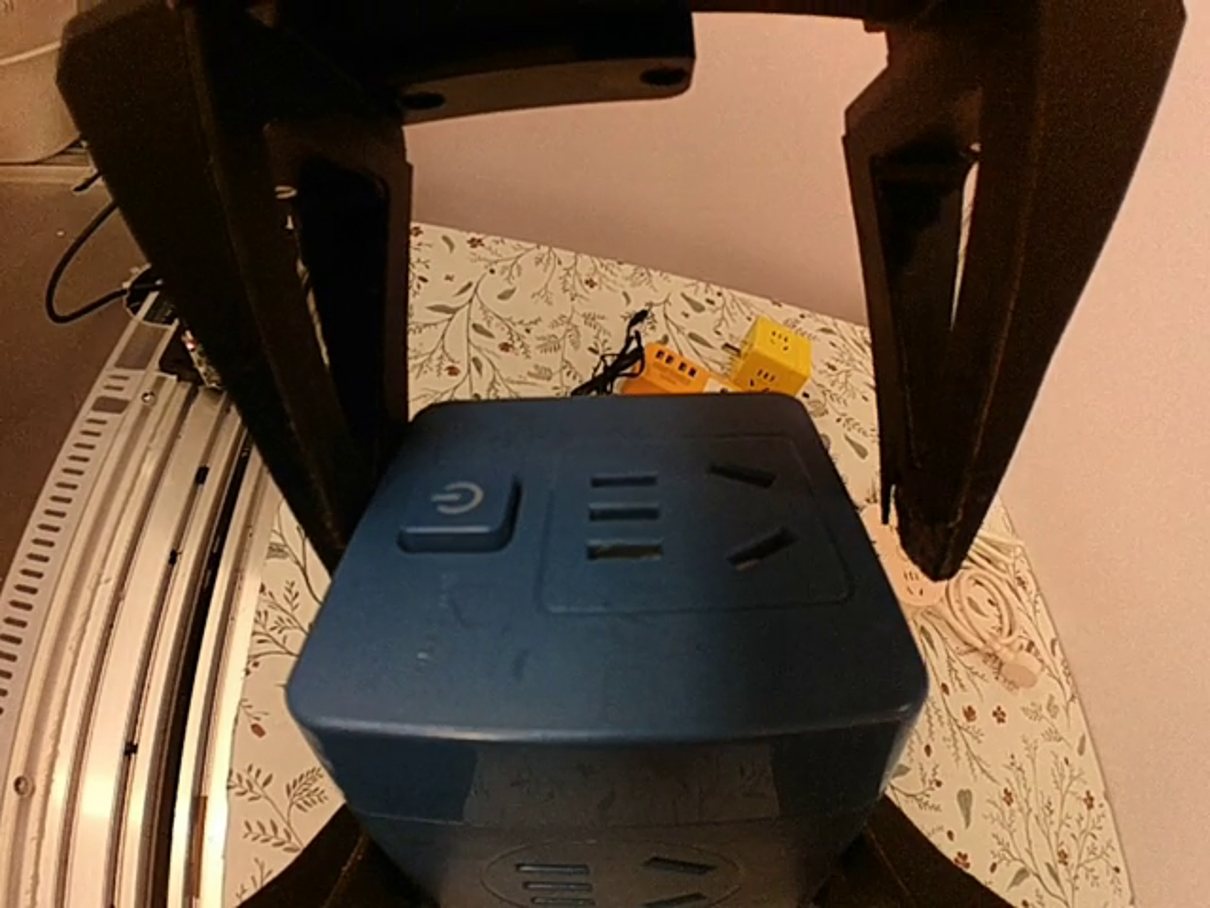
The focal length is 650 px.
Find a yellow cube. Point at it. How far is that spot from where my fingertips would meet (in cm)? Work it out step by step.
Where the fingertips would meet: at (615, 783), depth ≈ 9.3 cm
Yellow cube: at (776, 354), depth ≈ 55.1 cm
Forward = object depth − fingertip depth = 55.1 − 9.3 = 45.8 cm
Right of the fingertips ≈ 14.7 cm
Down from the fingertips ≈ -13.7 cm
Total distance = √(forward² + right² + down²) = √(45.8² + 14.7² + (-13.7)²) = 50.0 cm
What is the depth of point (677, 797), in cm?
5.3
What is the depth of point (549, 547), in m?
0.07
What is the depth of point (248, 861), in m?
0.24
